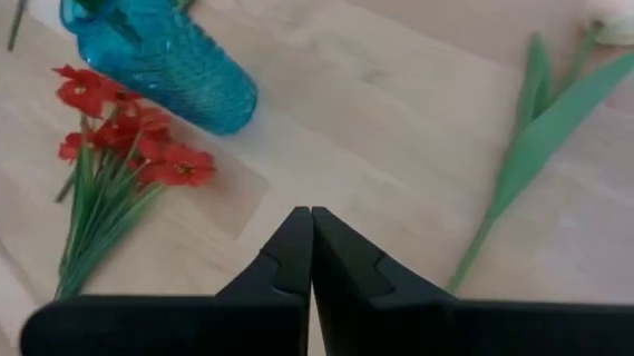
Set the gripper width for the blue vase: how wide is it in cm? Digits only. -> 4.8
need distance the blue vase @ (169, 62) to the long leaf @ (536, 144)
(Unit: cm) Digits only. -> 20.3
